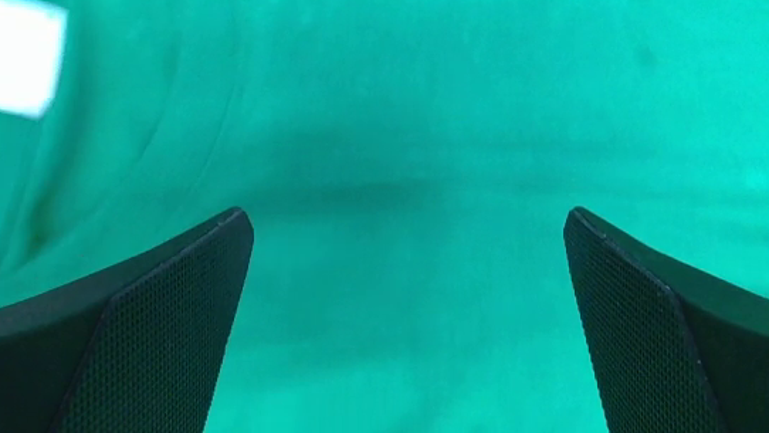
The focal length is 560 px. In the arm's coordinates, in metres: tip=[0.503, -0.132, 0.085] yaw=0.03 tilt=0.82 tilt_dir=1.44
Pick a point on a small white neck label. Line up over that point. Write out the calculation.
Small white neck label: pixel (16, 30)
Going straight down, the gripper lands at: (383, 191)
Error right in the image ≈ -0.119 m
Error up in the image ≈ 0.056 m
Image right, in the arm's axes = (cos(yaw), sin(yaw)) = (cos(0.03), sin(0.03)) = (1.000, 0.030)
Image up, in the arm's axes = (-sin(yaw), cos(yaw)) = (-0.030, 1.000)
Move = error right × image right + error up × image up = -0.119 × (1.000, 0.030) + 0.056 × (-0.030, 1.000) = (-0.121, 0.052) m
New position = tip + move = (0.503, -0.132) + (-0.121, 0.052) = (0.382, -0.080) m
Distance to move = √((-0.121)² + 0.052²) = 0.132 m
Lined up before the move (within 0.02 m)? 0.132 ≥ 0.02, so no
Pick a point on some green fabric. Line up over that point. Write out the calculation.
Green fabric: pixel (403, 33)
Going straight down, the gripper lands at: (383, 191)
Error right in the image ≈ 0.008 m
Error up in the image ≈ 0.058 m
Image right, in the arm's axes = (cos(yaw), sin(yaw)) = (cos(0.03), sin(0.03)) = (1.000, 0.030)
Image up, in the arm's axes = (-sin(yaw), cos(yaw)) = (-0.030, 1.000)
Move = error right × image right + error up × image up = 0.008 × (1.000, 0.030) + 0.058 × (-0.030, 1.000) = (0.006, 0.058) m
New position = tip + move = (0.503, -0.132) + (0.006, 0.058) = (0.509, -0.074) m
Distance to move = √(0.006² + 0.058²) = 0.058 m
Lined up before the move (within 0.02 m)? 0.058 ≥ 0.02, so no
